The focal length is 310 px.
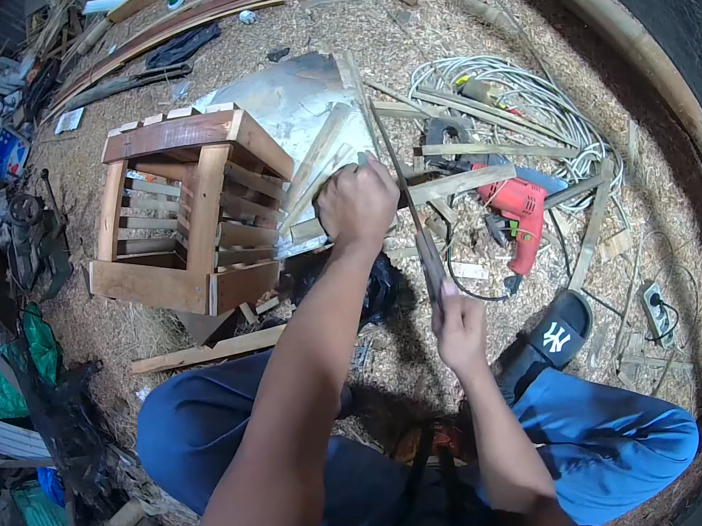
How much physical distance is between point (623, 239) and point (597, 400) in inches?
14.70

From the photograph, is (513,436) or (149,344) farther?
(149,344)

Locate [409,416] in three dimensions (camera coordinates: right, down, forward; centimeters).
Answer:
(12.2, 33.0, 58.9)

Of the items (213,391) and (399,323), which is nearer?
(213,391)

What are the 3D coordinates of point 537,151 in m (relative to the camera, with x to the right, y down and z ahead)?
(0.373, -0.235, 0.507)

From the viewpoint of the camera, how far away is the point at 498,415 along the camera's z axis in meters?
0.307

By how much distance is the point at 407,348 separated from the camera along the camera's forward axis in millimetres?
592

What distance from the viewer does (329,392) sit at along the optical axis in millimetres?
228

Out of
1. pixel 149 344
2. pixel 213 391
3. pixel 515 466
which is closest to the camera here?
pixel 213 391

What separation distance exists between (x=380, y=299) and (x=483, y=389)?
0.236 m

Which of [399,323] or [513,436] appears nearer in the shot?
[513,436]

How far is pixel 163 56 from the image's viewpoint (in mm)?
651

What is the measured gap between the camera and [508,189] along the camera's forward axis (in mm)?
484

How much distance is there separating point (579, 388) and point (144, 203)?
759 millimetres

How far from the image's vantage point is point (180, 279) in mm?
249

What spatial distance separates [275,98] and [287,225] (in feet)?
0.667

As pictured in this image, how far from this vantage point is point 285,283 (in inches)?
25.03

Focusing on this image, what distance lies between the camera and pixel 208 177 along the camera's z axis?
0.243 metres

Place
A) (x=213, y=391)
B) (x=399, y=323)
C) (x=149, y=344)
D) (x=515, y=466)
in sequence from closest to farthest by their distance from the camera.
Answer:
(x=213, y=391)
(x=515, y=466)
(x=399, y=323)
(x=149, y=344)

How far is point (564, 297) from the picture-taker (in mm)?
520

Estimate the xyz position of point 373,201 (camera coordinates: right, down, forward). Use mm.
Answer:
(27, -73, 360)

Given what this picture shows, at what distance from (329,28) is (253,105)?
40.1cm

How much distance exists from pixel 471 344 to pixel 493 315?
308mm
